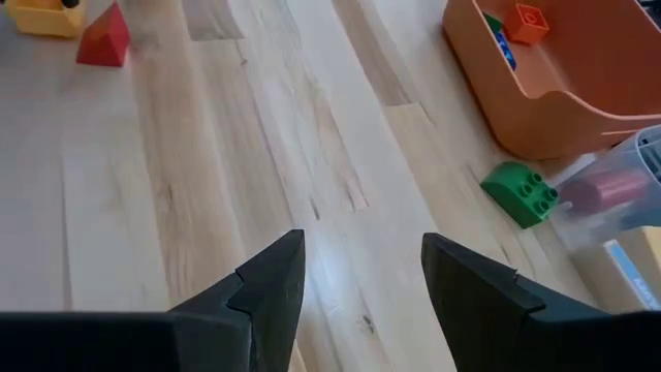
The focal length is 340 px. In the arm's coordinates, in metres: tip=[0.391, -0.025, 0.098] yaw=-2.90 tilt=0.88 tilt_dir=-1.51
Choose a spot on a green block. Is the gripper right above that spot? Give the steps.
Green block: pixel (514, 186)
Going straight down, the gripper lands at: (313, 301)
Error right in the picture ~ 0.148 m
Error up in the picture ~ 0.085 m
Picture right, in the arm's axes = (cos(yaw), sin(yaw)) = (cos(-2.90), sin(-2.90)) = (-0.971, -0.239)
Picture up, in the arm's axes = (-sin(yaw), cos(yaw)) = (0.239, -0.971)
Move = error right * picture right + error up * picture up = 0.148 * (-0.971, -0.239) + 0.085 * (0.239, -0.971) = (-0.123, -0.118) m
Goal = tip + move = (0.391, -0.025) + (-0.123, -0.118) = (0.268, -0.143) m
Distance to move = sqrt((-0.123)**2 + (-0.118)**2) = 0.170 m
Lined up (within 0.02 m)? 0.170 >= 0.02, so no
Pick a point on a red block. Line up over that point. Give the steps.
Red block: pixel (106, 36)
Going straight down, the gripper lands at: (313, 301)
Error right in the picture ~ -0.146 m
Error up in the picture ~ 0.152 m
Picture right, in the arm's axes = (cos(yaw), sin(yaw)) = (cos(-2.90), sin(-2.90)) = (-0.971, -0.239)
Picture up, in the arm's axes = (-sin(yaw), cos(yaw)) = (0.239, -0.971)
Move = error right * picture right + error up * picture up = -0.146 * (-0.971, -0.239) + 0.152 * (0.239, -0.971) = (0.178, -0.113) m
Goal = tip + move = (0.391, -0.025) + (0.178, -0.113) = (0.569, -0.138) m
Distance to move = sqrt(0.178**2 + (-0.113)**2) = 0.211 m
Already lined up (within 0.02 m)? 0.211 >= 0.02, so no
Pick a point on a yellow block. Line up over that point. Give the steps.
Yellow block: pixel (42, 17)
Going straight down, the gripper lands at: (313, 301)
Error right in the picture ~ -0.187 m
Error up in the picture ~ 0.165 m
Picture right, in the arm's axes = (cos(yaw), sin(yaw)) = (cos(-2.90), sin(-2.90)) = (-0.971, -0.239)
Picture up, in the arm's axes = (-sin(yaw), cos(yaw)) = (0.239, -0.971)
Move = error right * picture right + error up * picture up = -0.187 * (-0.971, -0.239) + 0.165 * (0.239, -0.971) = (0.221, -0.116) m
Goal = tip + move = (0.391, -0.025) + (0.221, -0.116) = (0.612, -0.141) m
Distance to move = sqrt(0.221**2 + (-0.116)**2) = 0.250 m
Already lined up (within 0.02 m)? 0.250 >= 0.02, so no
